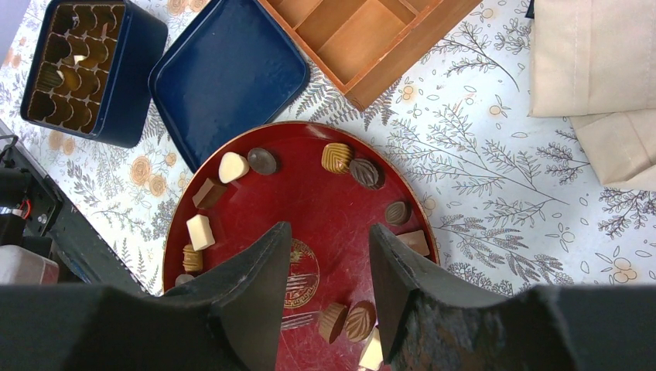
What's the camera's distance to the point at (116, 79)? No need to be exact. around 41cm
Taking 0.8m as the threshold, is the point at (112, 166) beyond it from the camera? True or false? false
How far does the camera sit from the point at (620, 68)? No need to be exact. around 23cm
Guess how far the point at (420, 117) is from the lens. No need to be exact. around 31cm
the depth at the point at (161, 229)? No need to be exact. around 42cm
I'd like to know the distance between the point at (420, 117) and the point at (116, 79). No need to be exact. around 37cm
